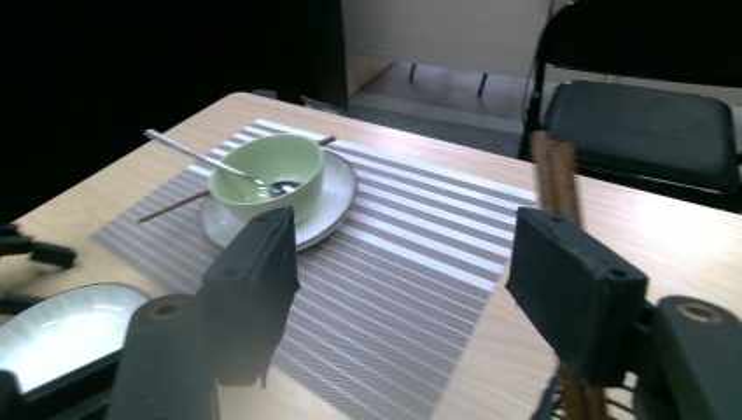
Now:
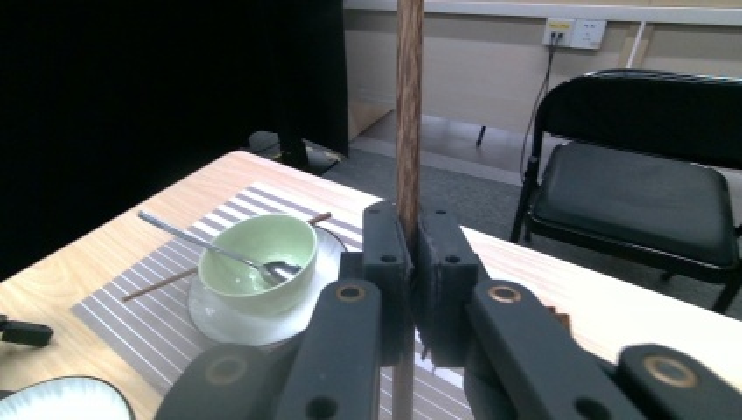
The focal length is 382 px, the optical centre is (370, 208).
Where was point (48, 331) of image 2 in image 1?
[71, 253]
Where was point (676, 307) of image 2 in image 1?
[675, 206]
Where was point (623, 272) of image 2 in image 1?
hidden
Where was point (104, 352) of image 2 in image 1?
[125, 270]
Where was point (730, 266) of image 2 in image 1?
[731, 191]
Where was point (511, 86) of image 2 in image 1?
[513, 29]
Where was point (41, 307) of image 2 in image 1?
[59, 237]
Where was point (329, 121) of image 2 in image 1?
[328, 74]
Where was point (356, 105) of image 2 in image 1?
[354, 60]
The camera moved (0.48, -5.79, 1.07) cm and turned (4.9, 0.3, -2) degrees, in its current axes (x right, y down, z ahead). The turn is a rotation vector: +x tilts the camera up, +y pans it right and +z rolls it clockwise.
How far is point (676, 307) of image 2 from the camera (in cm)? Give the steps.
In image 1: (675, 206)
Lens distortion: small
Corrected for the turn = (675, 206) rotated by (-4.9, -0.3, 2) degrees = (672, 249)
Parallax in y = 249 − 307 = -58 px
Pixels from centre = 249 − 208 = 41 px
Depth = (focal length × move down − pixels from centre × move ahead) ÷ parallax = (382 × (-5.79) − 41 × 1.07) ÷ (-58) = (-2211.78 − 43.87) ÷ (-58) = -2255.65 ÷ (-58) = 38.9 cm
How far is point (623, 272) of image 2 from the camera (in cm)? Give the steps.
In image 1: hidden, so can't triangulate
Depth ≈ 120.6 cm
